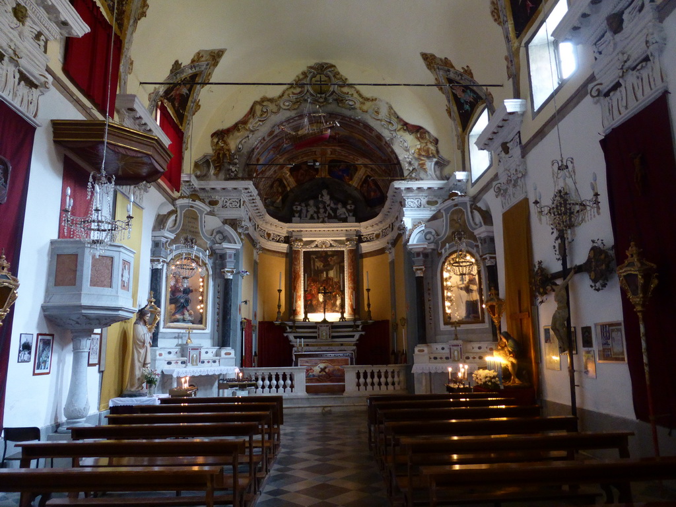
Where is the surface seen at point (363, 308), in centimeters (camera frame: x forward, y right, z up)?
(1975, 96, -208)

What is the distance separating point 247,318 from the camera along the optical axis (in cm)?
1625

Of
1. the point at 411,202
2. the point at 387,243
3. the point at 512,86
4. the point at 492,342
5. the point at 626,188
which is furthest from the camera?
the point at 387,243

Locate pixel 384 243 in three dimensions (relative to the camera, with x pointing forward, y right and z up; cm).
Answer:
(1912, 170, 37)

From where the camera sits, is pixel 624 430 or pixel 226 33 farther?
pixel 226 33

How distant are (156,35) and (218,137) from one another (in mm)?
4696

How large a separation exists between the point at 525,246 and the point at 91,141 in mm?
7593

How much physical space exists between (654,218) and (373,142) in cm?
1190

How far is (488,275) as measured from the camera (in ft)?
41.6

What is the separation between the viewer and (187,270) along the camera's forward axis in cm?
1373

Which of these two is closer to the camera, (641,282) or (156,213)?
(641,282)

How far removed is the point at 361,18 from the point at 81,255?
373 inches

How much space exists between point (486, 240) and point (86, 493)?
33.2 ft

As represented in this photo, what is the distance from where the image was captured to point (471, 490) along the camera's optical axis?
5.25m

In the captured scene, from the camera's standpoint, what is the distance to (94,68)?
887 cm

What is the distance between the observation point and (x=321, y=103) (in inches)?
639

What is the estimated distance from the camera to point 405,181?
50.1 feet

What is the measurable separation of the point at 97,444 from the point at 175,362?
814 cm

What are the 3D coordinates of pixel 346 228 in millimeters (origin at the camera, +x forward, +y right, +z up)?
(20266, 320, 960)

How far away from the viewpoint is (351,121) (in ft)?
54.2

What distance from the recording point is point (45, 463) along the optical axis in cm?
596

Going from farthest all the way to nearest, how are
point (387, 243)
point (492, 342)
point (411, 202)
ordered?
point (387, 243) > point (411, 202) > point (492, 342)
